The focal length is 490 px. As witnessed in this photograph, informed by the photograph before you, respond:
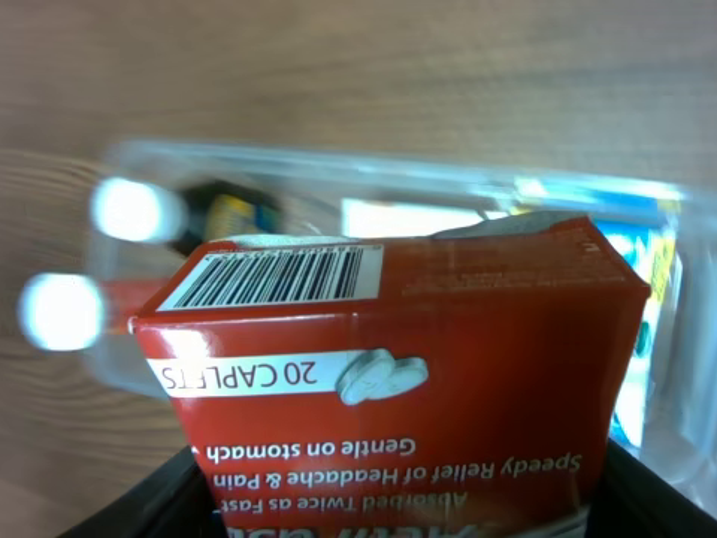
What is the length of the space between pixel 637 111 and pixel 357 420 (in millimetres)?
283

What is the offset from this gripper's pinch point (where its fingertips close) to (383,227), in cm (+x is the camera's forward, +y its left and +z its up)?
(18.1, -0.6, 5.8)

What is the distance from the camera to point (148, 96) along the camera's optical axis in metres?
0.389

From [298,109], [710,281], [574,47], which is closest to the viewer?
[710,281]

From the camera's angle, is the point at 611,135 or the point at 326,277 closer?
the point at 326,277

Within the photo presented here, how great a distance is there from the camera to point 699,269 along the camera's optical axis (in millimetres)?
255

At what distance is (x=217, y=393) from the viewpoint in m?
0.064

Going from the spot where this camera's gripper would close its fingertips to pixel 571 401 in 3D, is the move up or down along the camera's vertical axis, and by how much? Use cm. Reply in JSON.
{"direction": "up", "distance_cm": 1.7}

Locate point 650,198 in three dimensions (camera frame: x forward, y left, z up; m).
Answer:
(0.264, -0.168, 0.041)

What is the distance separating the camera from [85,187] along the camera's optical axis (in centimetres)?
41.0

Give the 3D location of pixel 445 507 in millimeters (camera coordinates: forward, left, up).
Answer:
(69, -13, -35)

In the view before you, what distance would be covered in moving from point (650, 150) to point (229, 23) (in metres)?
0.302

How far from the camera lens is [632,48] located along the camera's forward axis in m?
0.267

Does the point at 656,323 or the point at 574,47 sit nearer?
the point at 656,323

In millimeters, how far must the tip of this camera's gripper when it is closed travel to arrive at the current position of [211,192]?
226

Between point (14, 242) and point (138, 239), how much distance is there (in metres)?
0.266

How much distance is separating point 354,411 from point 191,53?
381 mm

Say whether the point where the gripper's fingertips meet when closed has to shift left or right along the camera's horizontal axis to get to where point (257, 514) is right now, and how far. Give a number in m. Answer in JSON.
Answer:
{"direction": "left", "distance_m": 0.023}

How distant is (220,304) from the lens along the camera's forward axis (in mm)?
63

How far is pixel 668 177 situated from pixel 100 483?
0.466 m

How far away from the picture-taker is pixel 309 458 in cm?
6.7

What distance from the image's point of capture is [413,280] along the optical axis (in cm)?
6.1

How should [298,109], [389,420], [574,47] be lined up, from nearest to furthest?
[389,420], [574,47], [298,109]

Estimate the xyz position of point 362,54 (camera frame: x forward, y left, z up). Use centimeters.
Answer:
(32.7, -0.3, 14.5)

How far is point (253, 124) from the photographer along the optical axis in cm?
35.6

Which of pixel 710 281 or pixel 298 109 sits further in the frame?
pixel 298 109

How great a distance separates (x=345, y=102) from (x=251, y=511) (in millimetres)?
298
